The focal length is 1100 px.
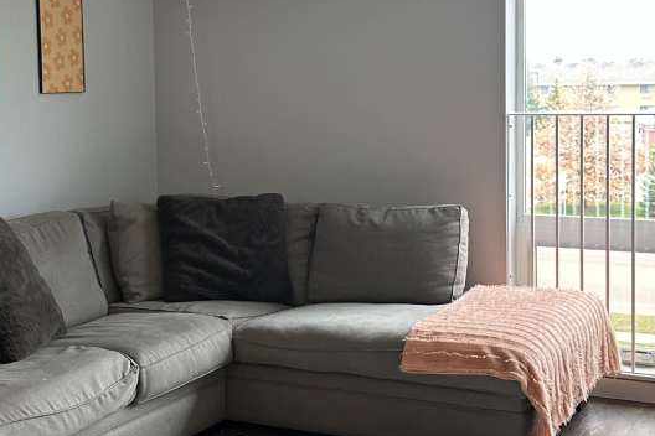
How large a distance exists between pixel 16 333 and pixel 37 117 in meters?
1.44

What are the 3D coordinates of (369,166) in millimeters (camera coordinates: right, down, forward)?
(198, -248, 5265)

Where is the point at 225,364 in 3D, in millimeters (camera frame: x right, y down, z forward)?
(-408, 582, 4374)

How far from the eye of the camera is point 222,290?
15.7 feet

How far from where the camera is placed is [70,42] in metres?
5.05

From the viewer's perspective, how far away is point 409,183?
17.0 feet

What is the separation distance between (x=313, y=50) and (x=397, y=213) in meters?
1.00

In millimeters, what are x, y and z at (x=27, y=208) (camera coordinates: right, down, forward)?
(-1351, -41, 4889)

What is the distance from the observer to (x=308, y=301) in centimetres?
486

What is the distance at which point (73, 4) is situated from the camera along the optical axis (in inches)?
199

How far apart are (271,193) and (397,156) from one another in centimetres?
63

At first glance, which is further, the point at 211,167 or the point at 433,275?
the point at 211,167

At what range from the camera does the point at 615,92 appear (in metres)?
4.96

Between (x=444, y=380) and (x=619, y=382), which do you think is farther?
(x=619, y=382)

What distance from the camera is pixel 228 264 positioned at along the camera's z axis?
4819 mm

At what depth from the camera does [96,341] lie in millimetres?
3991

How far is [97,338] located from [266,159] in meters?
1.75

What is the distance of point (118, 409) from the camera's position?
373 centimetres

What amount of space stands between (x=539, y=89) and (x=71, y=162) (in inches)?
87.4

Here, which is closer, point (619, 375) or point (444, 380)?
point (444, 380)

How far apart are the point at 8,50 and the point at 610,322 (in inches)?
112
